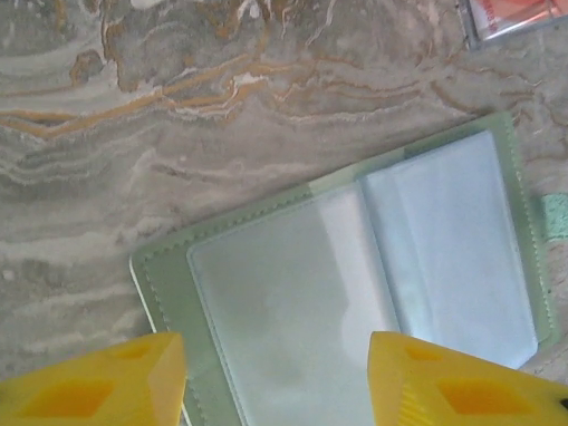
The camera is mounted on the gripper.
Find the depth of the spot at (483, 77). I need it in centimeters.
18.1 centimetres.
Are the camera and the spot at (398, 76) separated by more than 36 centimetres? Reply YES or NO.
NO.
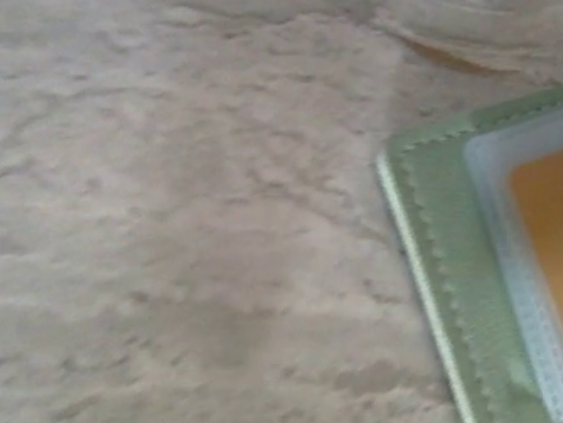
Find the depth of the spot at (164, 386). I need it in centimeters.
9.9 centimetres.
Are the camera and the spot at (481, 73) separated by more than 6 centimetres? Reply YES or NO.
YES.
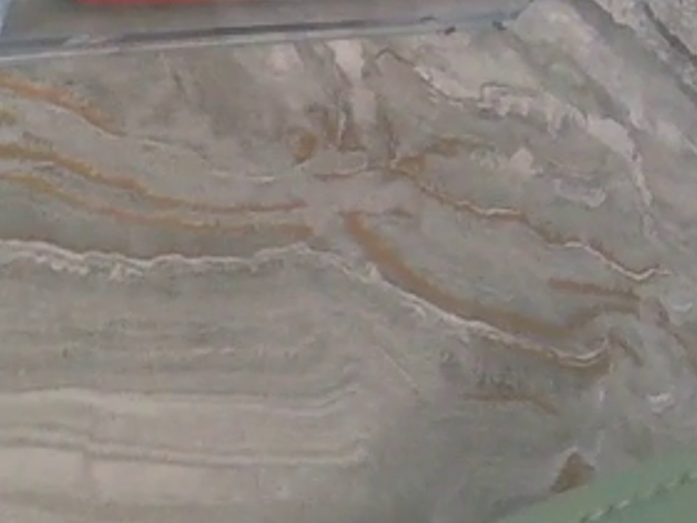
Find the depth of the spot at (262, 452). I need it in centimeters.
11.0 centimetres.
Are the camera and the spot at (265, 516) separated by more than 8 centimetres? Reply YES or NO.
YES.
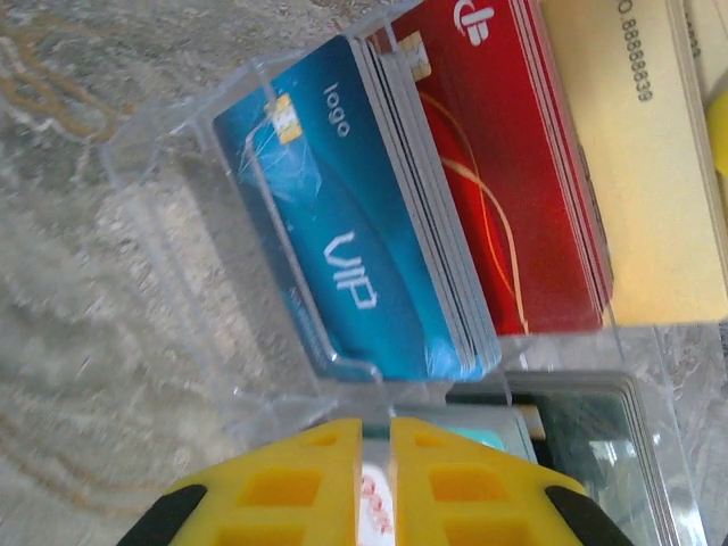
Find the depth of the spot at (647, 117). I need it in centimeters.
10.4 centimetres.
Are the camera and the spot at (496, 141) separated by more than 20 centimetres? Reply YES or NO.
NO.
